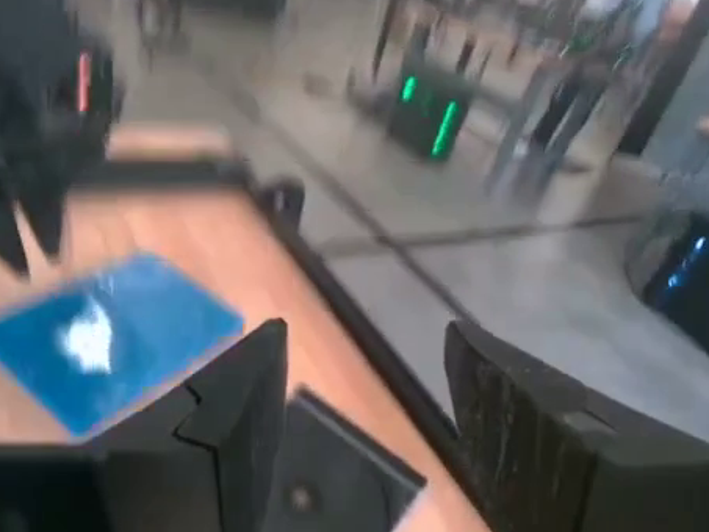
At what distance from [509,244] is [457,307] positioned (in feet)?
2.664

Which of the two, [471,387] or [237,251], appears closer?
[471,387]

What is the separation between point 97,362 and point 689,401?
7.841ft

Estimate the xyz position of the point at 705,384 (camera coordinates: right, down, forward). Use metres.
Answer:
(1.504, 0.509, 2.279)

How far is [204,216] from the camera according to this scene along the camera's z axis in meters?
0.591

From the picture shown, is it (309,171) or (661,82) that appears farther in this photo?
(661,82)

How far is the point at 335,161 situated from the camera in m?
2.996

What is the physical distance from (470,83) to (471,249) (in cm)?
121.2

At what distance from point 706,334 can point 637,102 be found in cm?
273.6

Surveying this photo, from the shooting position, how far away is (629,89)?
459.4 cm

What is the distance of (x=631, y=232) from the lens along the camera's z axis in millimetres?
3489

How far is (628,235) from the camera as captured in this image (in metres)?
3.468

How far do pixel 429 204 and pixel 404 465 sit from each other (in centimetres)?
259.7

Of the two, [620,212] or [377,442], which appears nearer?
[377,442]

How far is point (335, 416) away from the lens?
1.328 feet

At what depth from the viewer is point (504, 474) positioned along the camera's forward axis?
3.15 inches

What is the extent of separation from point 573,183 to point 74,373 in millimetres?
4125

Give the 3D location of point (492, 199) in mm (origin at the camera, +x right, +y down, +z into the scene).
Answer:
(850, -413, 3232)

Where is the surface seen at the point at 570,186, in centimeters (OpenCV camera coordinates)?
(159.7, -58.7, 389.2)

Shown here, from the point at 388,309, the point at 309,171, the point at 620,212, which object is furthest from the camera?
the point at 620,212

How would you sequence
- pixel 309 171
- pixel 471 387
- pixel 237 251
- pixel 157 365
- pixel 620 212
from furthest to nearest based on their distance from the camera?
pixel 620 212 > pixel 309 171 > pixel 237 251 > pixel 157 365 > pixel 471 387

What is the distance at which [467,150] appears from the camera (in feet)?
12.310

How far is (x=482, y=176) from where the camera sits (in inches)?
137.62
